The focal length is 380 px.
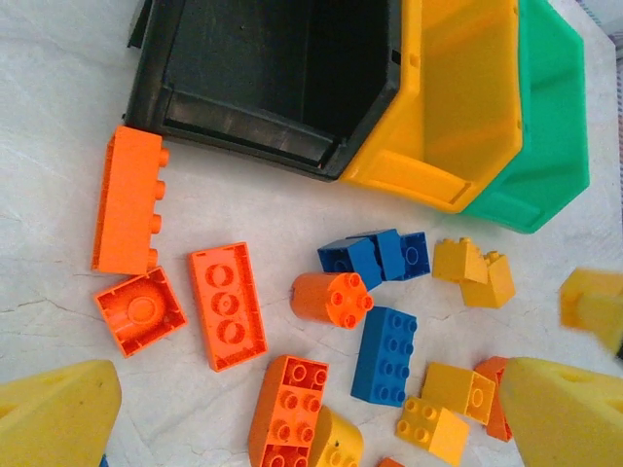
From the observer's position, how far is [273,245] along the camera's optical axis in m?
0.237

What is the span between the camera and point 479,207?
29.7cm

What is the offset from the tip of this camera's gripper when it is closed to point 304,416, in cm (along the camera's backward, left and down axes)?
(-12.4, 0.2, 6.9)

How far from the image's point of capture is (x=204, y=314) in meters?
0.197

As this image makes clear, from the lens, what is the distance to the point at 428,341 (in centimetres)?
31.4

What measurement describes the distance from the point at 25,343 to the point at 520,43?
0.353 meters

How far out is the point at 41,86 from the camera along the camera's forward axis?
0.572ft

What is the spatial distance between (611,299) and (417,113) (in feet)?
0.631

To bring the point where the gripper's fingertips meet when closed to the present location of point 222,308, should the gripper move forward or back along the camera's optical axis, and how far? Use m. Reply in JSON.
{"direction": "forward", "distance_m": 0.116}

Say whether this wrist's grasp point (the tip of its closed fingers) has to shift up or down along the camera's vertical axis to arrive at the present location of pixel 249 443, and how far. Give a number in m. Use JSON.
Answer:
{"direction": "down", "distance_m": 0.083}

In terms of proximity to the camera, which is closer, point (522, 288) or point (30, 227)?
point (30, 227)

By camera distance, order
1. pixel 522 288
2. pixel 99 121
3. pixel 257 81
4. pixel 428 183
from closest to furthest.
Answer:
pixel 99 121 → pixel 257 81 → pixel 428 183 → pixel 522 288

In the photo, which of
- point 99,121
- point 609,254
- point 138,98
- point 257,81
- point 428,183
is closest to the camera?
point 138,98

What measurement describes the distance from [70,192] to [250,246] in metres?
0.096

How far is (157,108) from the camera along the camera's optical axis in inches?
6.47

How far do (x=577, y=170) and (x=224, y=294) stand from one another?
32.2 centimetres

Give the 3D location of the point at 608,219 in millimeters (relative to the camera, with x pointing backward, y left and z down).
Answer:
(-567, -455, -23)

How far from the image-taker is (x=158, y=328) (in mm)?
184

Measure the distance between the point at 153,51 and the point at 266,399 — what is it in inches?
7.21

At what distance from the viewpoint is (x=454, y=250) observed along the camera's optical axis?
0.311 m

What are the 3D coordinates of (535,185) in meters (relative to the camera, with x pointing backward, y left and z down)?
(-0.359, -0.218, -0.047)

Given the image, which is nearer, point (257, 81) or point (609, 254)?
point (257, 81)

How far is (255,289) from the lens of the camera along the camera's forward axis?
0.229 meters

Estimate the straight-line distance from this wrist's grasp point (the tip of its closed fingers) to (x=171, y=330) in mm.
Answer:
111

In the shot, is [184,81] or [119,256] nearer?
[119,256]

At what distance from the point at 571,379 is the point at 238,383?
178mm

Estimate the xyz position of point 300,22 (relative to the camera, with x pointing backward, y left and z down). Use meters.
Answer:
(-0.260, 0.004, -0.145)
